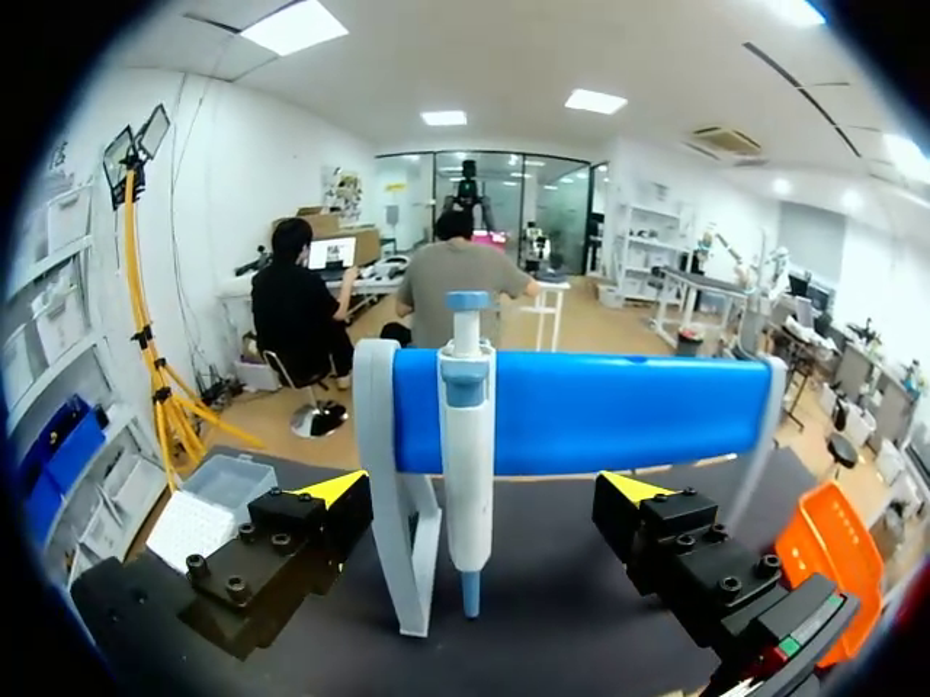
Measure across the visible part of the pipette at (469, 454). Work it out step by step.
True span ~ 2.2 cm
Edges: (442, 454), (493, 454)
Span in pixels = 493 - 442 = 51 px
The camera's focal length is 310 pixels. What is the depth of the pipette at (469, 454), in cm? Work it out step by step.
Distance from the camera = focal length * true span / span in pixels = 310 * 2.2 / 51 = 13.4 cm
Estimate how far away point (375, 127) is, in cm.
352.6
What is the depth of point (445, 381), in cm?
12.2
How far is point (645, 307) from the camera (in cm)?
395.8
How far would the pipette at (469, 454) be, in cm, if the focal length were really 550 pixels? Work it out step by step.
Distance from the camera = focal length * true span / span in pixels = 550 * 2.2 / 51 = 23.7 cm
